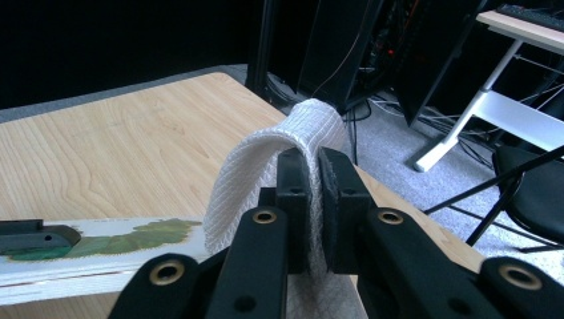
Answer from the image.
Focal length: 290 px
### Length of the straight line joining the surface at (351,225) and the surface at (148,181)?
a. 38.1cm
b. 76.0cm
a

### Verify: the surface at (355,148) has smaller depth from the camera than the white waffle-textured cloth near (266,160).
a. Yes
b. No
b

### Estimate how far the white waffle-textured cloth near (266,160) lies from the surface at (355,148) in the physical scene.
a. 242.5cm
b. 149.9cm
c. 392.2cm
b

### Which has the larger distance to the camera, the surface at (478,64) or the surface at (131,32)?
a. the surface at (478,64)
b. the surface at (131,32)
a

### How far does the surface at (506,84) lie from the point of view of this shot?
a. 153.4cm
b. 76.4cm
a

### Range to the surface at (148,181)?
a. 11.9cm
b. 39.9cm
c. 21.8cm
b

